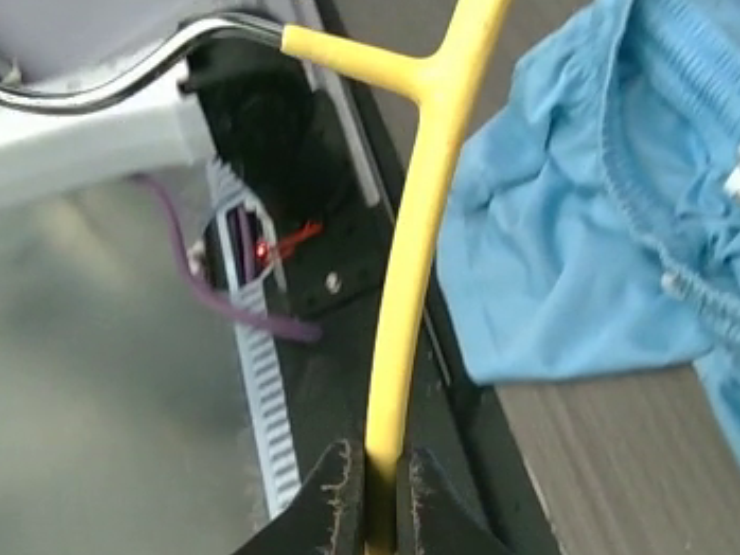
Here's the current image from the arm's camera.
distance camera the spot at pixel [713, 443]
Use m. 0.401 meters
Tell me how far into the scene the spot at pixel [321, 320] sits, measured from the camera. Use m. 0.551 meters
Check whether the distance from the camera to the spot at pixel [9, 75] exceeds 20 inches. yes
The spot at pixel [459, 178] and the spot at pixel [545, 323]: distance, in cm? 11.9 centimeters
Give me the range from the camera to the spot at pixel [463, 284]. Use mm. 514 millimeters
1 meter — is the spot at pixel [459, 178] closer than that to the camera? yes
